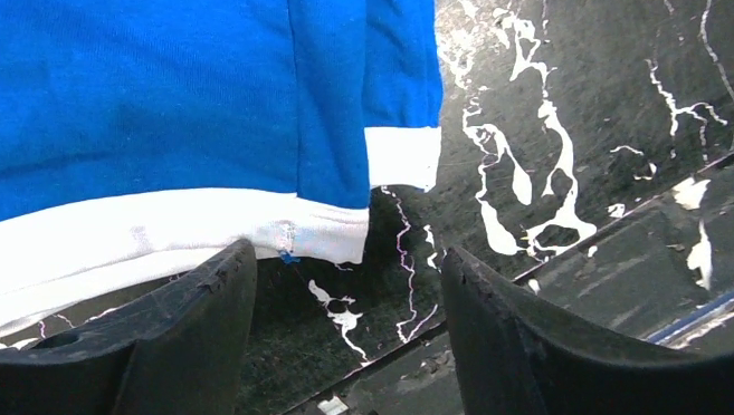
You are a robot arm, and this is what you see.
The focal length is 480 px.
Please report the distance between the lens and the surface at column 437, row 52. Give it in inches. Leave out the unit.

5.5

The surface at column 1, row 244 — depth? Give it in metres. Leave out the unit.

0.122

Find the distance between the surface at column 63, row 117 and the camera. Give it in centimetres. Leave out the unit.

11.3

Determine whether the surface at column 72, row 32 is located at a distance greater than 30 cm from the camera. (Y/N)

N

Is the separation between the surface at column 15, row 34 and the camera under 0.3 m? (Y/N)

Y

